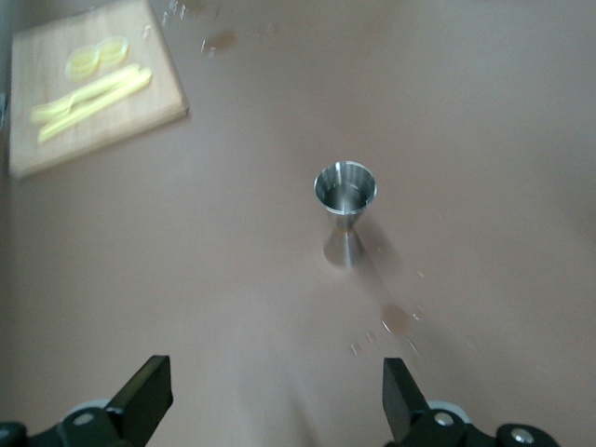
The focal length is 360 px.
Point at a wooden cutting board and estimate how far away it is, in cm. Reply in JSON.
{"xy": [42, 48], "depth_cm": 61.1}
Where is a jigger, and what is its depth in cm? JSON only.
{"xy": [345, 185], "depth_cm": 32.2}
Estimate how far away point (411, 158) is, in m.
0.427
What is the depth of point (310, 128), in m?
0.469
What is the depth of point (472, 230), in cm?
37.1
